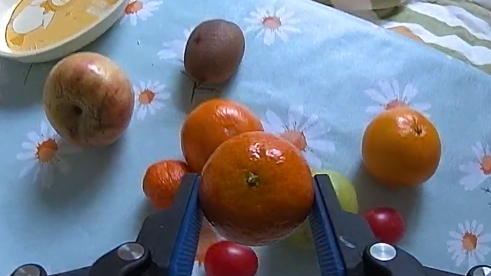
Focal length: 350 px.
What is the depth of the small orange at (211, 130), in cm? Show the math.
Real span ~ 5.2 cm
Edges: (182, 150), (245, 107)
Span in pixels = sqrt((245 - 182)**2 + (150 - 107)**2) = 76 px
Depth = focal length * real span / span in pixels = 350 * 5.2 / 76 = 23.9 cm
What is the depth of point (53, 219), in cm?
22.9
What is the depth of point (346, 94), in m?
0.295
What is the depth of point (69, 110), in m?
0.229
